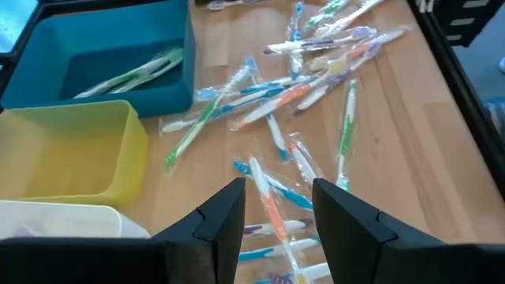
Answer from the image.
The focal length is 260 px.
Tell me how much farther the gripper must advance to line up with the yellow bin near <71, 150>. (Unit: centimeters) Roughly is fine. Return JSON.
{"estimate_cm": 25}
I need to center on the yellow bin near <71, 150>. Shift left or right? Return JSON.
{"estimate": "left"}
